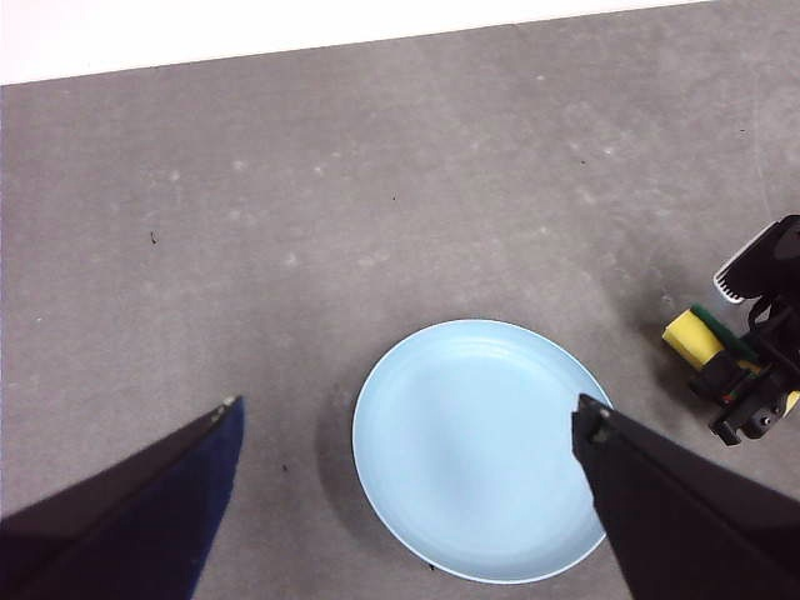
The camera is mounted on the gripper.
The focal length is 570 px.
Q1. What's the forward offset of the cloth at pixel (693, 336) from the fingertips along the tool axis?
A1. Approximately 31.1 centimetres.

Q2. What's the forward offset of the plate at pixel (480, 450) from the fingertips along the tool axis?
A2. Approximately 25.2 centimetres.

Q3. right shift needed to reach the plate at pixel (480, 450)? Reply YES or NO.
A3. YES

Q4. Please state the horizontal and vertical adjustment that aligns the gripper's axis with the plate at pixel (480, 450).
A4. 5.4 centimetres to the right, then 18.8 centimetres down.

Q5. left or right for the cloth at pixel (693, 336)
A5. Right.

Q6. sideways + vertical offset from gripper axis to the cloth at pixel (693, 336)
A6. 23.1 centimetres to the right, then 11.9 centimetres down.

